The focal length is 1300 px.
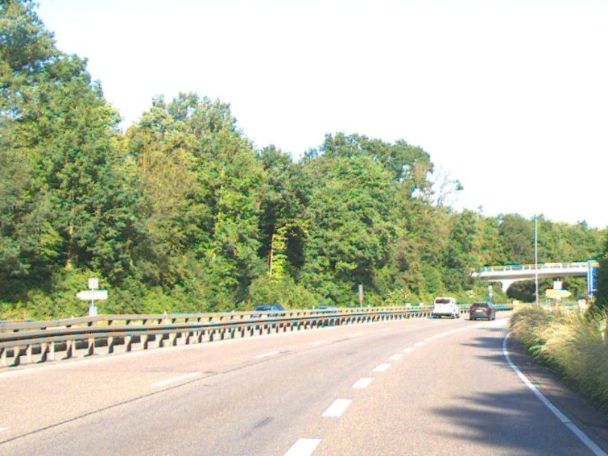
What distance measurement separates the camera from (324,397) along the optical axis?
839 inches

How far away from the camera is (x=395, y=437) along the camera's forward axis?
15.0m

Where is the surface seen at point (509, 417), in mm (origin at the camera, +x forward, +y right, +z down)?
(17797, 2844, 2509)

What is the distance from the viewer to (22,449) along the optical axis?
44.7 feet

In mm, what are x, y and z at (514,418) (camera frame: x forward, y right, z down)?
(17533, 2869, 2481)

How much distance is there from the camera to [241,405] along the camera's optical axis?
63.3 ft

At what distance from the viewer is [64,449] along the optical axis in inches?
541

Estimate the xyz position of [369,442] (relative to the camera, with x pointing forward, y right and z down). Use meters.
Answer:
(14.44, 0.73, 2.29)

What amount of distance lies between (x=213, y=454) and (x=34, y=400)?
768 cm

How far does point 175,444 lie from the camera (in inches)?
558

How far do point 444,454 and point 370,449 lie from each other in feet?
2.86

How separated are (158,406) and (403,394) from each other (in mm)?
4932

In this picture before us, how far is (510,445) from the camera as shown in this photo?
14145mm

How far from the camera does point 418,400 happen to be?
20680 mm

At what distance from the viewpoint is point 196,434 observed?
50.5 ft
